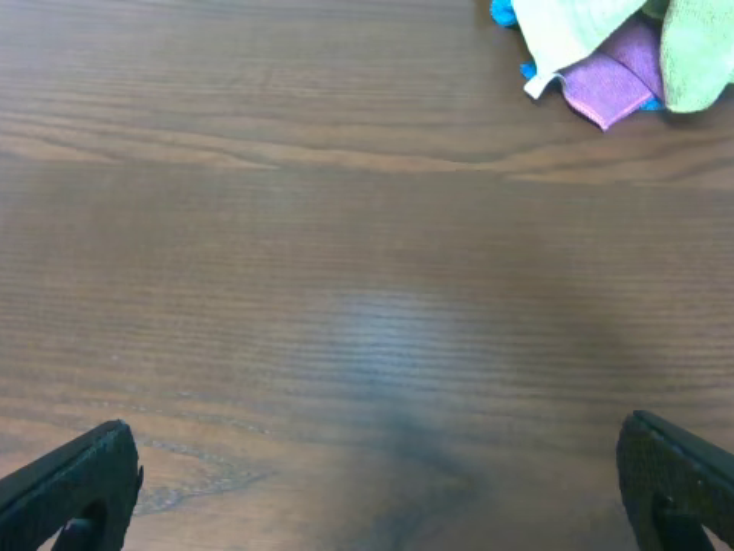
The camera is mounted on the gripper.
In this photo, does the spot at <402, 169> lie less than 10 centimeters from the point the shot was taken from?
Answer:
No.
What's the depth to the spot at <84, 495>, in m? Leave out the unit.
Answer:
0.08
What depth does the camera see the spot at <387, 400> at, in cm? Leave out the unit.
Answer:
22
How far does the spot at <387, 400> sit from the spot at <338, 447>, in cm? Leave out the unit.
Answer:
3
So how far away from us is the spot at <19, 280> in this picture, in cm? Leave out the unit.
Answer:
26
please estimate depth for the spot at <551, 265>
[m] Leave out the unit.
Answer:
0.26
